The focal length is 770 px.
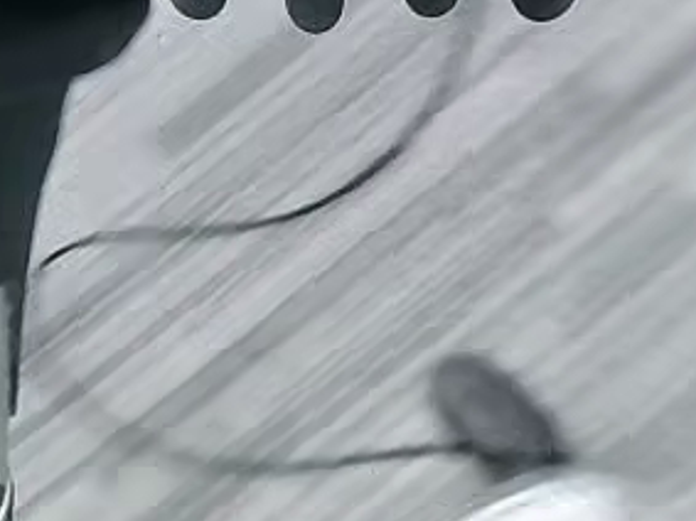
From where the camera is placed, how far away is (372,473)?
621 millimetres

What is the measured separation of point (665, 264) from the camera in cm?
62.0

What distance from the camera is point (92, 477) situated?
24.57 inches

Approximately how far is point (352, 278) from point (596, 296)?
7.30 inches

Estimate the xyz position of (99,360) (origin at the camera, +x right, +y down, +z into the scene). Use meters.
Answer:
(-0.203, 0.081, 0.625)

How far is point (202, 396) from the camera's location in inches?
24.54

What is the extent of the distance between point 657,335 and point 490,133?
7.72 inches

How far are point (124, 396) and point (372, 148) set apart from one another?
28.3 centimetres

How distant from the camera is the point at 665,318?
620 mm

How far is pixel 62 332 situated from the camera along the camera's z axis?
2.051 feet

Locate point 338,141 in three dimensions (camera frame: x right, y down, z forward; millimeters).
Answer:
(-9, -97, 624)

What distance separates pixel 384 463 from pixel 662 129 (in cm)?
33.6

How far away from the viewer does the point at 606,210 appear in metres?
0.621

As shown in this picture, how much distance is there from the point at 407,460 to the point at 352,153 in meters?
0.242

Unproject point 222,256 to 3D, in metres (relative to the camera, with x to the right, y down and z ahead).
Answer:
(-0.103, -0.003, 0.624)

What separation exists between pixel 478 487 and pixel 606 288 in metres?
0.180

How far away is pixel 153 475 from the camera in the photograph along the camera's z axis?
62.4 centimetres

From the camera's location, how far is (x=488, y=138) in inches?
24.53
